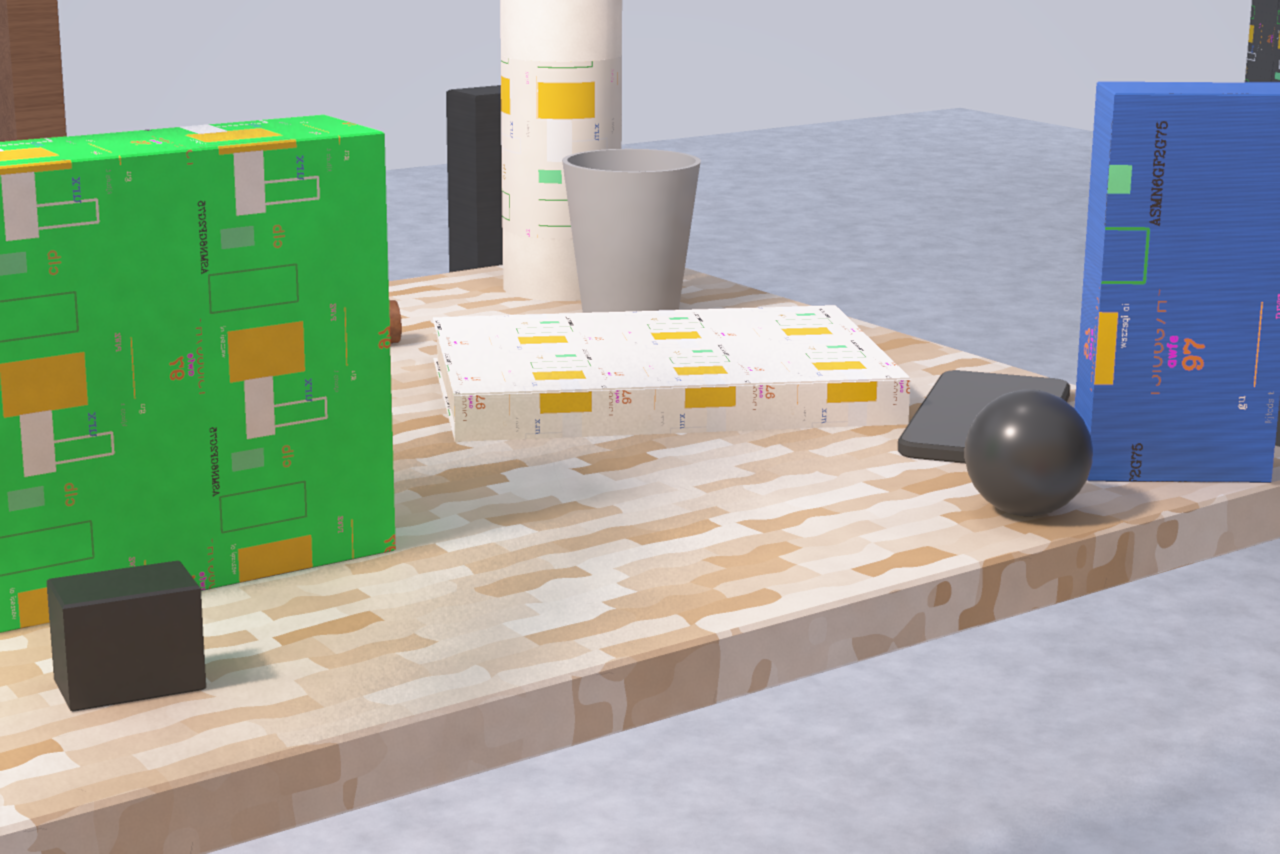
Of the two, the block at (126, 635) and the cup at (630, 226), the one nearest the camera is the block.
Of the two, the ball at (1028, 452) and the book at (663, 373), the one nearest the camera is the ball.
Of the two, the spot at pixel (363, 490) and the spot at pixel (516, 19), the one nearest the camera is the spot at pixel (363, 490).
